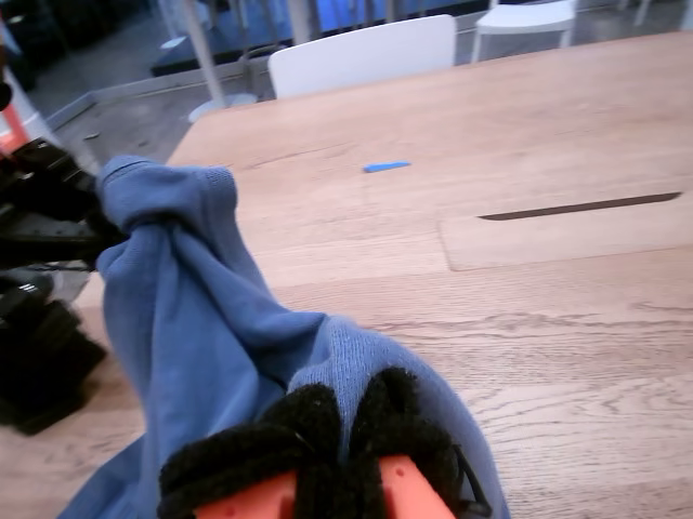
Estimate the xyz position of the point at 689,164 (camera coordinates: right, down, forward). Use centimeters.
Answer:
(45.5, -11.5, 43.6)

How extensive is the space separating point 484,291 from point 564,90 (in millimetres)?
502

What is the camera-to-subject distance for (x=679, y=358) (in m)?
0.278

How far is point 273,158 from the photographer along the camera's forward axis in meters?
0.689

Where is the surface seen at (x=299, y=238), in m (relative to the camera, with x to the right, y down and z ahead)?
(-0.022, -0.027, 0.487)

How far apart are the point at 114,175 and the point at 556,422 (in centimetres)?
32.8

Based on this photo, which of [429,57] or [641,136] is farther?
[429,57]

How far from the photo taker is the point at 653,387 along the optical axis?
10.57 inches

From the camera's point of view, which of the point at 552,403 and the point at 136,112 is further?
the point at 136,112

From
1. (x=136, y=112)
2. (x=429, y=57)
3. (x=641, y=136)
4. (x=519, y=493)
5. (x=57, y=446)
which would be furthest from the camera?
(x=136, y=112)

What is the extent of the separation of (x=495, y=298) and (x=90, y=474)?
39.1 centimetres

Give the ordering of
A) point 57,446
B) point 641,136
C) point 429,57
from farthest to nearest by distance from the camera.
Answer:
point 429,57
point 641,136
point 57,446

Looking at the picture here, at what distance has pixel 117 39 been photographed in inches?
125.04

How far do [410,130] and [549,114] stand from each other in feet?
0.710

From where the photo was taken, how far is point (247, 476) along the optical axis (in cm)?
7.2

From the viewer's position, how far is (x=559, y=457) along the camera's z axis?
24.6 cm

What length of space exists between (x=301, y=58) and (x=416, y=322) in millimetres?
692

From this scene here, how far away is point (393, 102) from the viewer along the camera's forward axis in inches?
29.52

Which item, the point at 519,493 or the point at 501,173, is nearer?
the point at 519,493

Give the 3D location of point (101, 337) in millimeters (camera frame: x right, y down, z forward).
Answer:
(-246, 91, 422)

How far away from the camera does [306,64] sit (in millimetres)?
815

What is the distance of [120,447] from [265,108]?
2.583 ft

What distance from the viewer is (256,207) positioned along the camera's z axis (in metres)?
0.570
